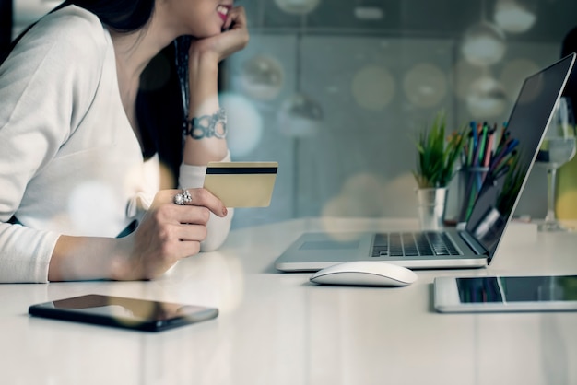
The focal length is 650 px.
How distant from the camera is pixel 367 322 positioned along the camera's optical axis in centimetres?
64

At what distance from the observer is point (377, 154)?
12.5 feet

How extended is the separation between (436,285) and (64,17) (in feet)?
2.61

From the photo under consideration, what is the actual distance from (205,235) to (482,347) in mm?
522

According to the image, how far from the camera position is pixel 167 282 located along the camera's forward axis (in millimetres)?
920

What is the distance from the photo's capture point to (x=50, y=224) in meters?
1.20

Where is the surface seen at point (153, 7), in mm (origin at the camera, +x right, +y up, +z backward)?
(-302, 413, -1450)

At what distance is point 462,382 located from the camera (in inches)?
18.1

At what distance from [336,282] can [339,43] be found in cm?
317

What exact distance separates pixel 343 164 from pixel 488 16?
125 centimetres

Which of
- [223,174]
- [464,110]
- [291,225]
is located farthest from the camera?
[464,110]

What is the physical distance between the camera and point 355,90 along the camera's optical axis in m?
3.84

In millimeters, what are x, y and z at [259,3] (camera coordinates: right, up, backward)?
(-177, 1157, -3963)

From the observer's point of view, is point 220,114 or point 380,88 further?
point 380,88

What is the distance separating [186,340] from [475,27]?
12.0 ft

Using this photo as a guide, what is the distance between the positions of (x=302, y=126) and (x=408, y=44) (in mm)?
788

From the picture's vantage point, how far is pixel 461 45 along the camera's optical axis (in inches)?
150

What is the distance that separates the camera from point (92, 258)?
36.8 inches

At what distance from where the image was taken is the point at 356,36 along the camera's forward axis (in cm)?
384

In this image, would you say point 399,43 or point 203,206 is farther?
point 399,43

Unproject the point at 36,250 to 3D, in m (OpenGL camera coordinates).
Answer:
(-0.36, -0.08, -0.93)

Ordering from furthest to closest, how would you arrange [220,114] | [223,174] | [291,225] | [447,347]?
[291,225], [220,114], [223,174], [447,347]

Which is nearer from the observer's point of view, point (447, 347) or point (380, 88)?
point (447, 347)
